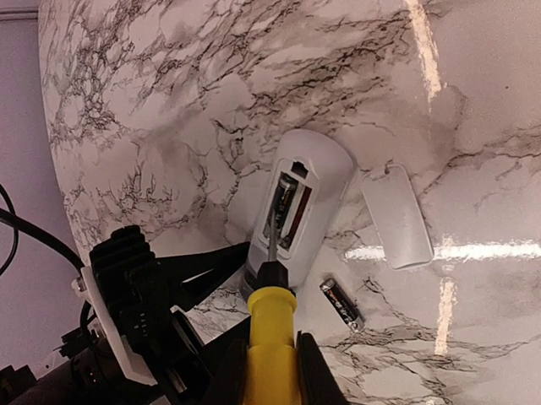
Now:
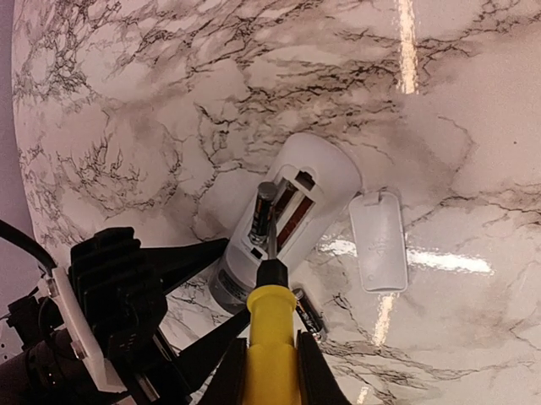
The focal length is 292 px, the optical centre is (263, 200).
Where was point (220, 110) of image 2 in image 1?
[232, 121]
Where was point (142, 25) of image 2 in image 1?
[155, 59]
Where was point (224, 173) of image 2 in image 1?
[245, 177]
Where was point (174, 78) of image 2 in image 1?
[189, 100]
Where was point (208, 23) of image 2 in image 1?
[209, 45]
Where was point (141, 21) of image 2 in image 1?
[154, 56]
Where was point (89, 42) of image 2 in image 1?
[112, 83]
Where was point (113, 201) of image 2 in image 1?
[152, 224]
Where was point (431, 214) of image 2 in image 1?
[441, 178]
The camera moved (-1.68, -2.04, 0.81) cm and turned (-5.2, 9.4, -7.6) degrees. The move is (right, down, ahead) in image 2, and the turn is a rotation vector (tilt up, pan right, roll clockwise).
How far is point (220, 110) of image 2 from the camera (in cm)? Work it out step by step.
Same point in image 1: (232, 121)
Lens distortion: small
Without the rotation = (232, 121) rotated by (5.2, -9.4, 7.6) degrees = (194, 82)
Disparity in y = 82 - 110 = -28 px
Pixels from centre = 82 - 200 = -118 px
Depth = (focal length * move down - pixels from centre * move ahead) / disparity = (292 * (-2.04) - (-118) * 0.81) / (-28) = (-595.68 - (-95.58)) / (-28) = -500.1 / (-28) = 17.9 cm
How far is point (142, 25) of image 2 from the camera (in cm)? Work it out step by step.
Same point in image 1: (155, 59)
Lens distortion: too large to triangulate
Depth by eye ≈ 19.1 cm
